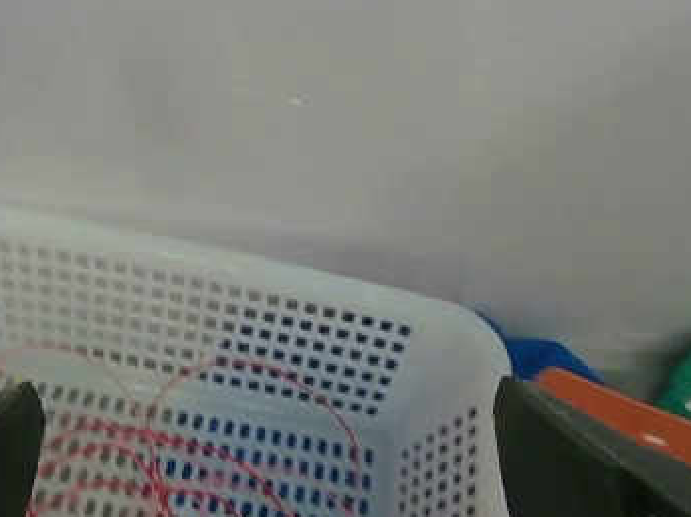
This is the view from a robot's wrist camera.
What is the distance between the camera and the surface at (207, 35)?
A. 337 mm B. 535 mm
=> A
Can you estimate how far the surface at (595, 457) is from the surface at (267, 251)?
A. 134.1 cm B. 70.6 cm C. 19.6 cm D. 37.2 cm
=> D
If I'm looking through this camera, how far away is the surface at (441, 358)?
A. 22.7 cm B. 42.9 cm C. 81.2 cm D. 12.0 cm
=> B
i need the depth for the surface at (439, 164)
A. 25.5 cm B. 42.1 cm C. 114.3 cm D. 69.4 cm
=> B
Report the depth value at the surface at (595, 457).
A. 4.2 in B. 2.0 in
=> A
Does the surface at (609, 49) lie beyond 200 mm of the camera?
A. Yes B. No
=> A
